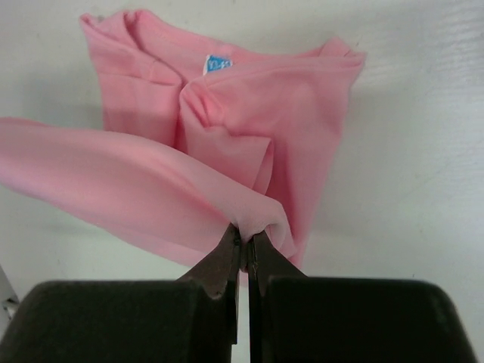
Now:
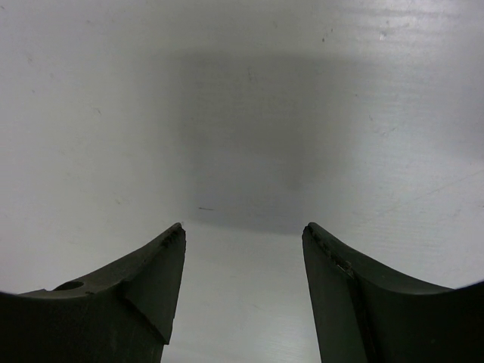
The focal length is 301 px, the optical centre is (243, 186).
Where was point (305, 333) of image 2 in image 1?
hidden
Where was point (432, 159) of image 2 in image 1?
[468, 115]
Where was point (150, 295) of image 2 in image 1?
on the gripper
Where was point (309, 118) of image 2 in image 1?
[359, 103]
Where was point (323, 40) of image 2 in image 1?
[357, 48]
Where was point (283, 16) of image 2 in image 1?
[328, 41]
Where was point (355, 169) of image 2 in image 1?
[405, 137]
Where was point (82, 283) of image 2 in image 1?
on the gripper
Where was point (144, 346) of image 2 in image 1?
on the gripper
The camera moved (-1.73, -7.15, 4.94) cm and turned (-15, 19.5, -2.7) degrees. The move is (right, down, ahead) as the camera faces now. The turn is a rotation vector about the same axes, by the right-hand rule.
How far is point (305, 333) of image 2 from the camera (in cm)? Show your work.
Match in image 1: hidden, so can't triangulate
Depth ≈ 24.2 cm
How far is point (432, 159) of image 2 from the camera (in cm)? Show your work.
Match in image 1: (468, 115)
Lens distortion: too large to triangulate
Depth ≈ 13.9 cm
